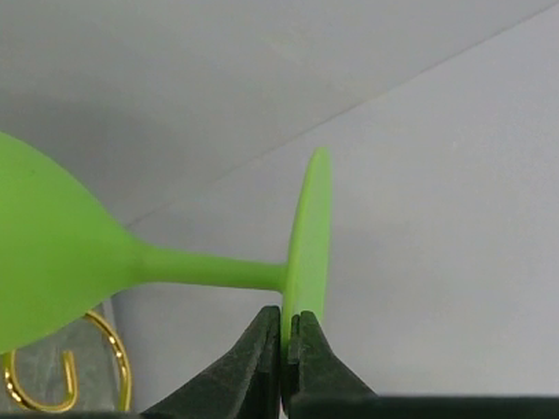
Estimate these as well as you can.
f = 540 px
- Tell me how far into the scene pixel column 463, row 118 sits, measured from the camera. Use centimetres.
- Somewhere near 36.4 centimetres.
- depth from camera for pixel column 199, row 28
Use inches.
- Maybe 12.6 inches.
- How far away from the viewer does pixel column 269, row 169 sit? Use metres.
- About 0.462 metres from the camera.
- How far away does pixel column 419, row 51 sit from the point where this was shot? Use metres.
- Maybe 0.363 metres.
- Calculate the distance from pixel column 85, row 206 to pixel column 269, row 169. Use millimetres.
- Approximately 311 millimetres.
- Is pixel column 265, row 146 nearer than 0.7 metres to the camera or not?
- yep
